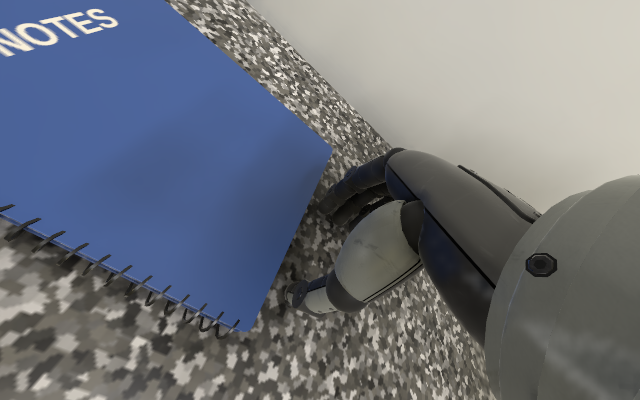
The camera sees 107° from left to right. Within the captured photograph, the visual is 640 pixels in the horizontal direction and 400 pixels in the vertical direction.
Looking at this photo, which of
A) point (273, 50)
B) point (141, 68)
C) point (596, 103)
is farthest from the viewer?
point (596, 103)

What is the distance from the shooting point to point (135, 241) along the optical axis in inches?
3.84

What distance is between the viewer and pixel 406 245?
0.238 feet

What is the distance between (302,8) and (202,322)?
32.3 cm

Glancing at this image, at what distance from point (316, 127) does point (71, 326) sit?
19.6cm

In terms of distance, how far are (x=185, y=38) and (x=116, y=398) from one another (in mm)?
192

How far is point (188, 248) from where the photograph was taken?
0.354 ft

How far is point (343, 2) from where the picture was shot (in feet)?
0.85

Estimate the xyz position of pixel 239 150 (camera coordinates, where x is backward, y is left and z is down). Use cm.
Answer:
(-14.6, 4.9, -3.0)

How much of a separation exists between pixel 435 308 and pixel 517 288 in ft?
0.69

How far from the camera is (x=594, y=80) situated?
9.56 inches

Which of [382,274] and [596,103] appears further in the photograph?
[596,103]

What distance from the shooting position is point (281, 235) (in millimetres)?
139

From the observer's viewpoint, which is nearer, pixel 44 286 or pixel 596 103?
pixel 44 286

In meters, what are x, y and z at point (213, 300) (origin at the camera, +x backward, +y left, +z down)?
(-0.105, 0.047, 0.045)

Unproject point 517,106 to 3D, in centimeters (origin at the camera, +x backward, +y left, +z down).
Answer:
(-27.9, -23.2, -11.0)

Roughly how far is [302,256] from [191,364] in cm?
7.7

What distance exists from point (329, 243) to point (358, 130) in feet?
0.48

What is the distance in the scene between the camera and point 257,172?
0.15 meters

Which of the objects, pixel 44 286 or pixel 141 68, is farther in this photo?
pixel 141 68

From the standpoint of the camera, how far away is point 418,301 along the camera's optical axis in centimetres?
20.7

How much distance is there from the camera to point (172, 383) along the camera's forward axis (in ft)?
0.31

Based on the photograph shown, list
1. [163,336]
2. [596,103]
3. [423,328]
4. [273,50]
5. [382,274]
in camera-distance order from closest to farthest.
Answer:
[382,274], [163,336], [423,328], [273,50], [596,103]
